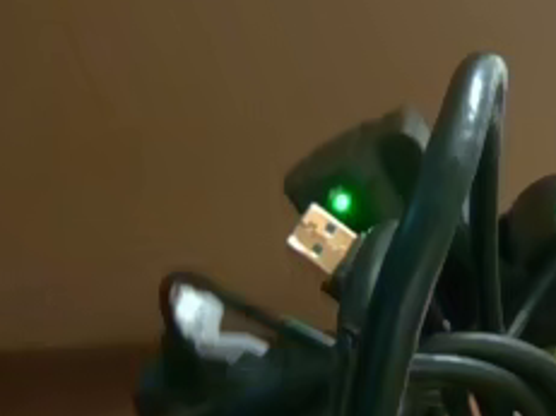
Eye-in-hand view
> From the camera, how far is point 340,94?
[a] 40.9 cm
[b] 84.0 cm
[b] 84.0 cm
> For this image, determine the depth of point 203,39.
[a] 49.2 cm
[b] 29.7 cm
[c] 81.5 cm
[c] 81.5 cm
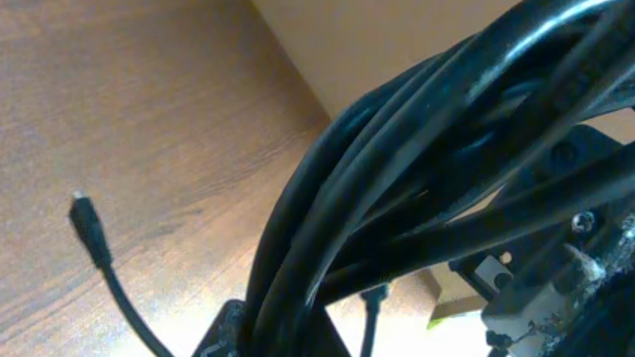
> From the camera, how far is point 416,237?
[a] 8.6 cm
[b] 5.4 cm
[c] 3.4 cm
[d] 13.6 cm
[a] 8.6 cm
> For this image, determine the depth of point 382,69.
[a] 39.0 cm
[b] 81.5 cm
[c] 56.4 cm
[d] 117.8 cm
[b] 81.5 cm
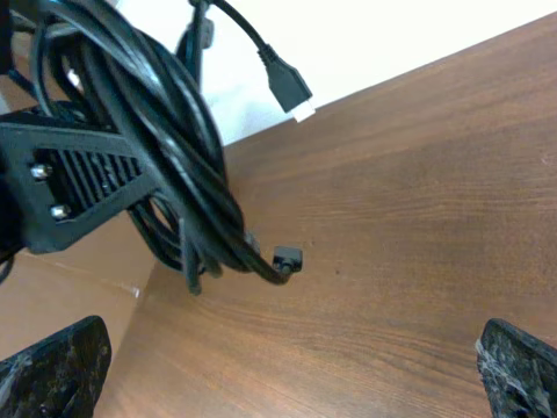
> From the camera, how far is point 396,109?
[a] 26.4 cm
[b] 12.8 cm
[c] 54.6 cm
[d] 112.8 cm
[c] 54.6 cm
> For this image, determine the depth of point 24,134.
[a] 17.0 cm
[b] 11.6 cm
[a] 17.0 cm
